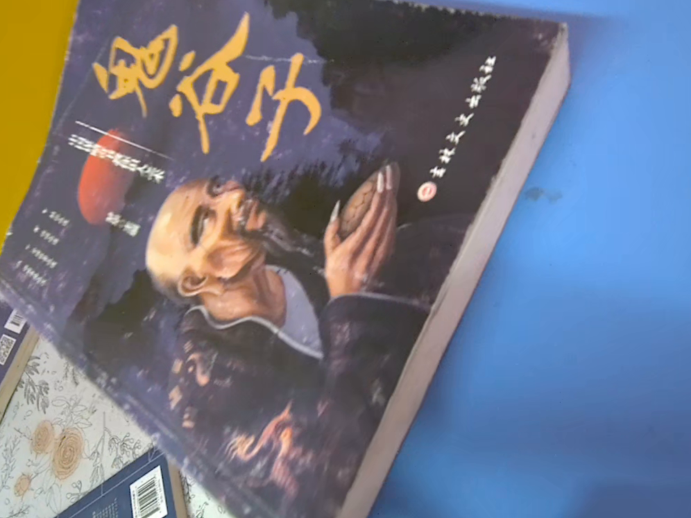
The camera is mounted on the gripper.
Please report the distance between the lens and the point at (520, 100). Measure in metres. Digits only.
0.120
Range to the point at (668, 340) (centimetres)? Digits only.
10.0
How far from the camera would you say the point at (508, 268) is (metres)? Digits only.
0.124
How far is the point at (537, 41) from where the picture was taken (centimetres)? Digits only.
12.3
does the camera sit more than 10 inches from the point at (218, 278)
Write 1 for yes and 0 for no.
0
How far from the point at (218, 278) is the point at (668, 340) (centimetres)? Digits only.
12.5
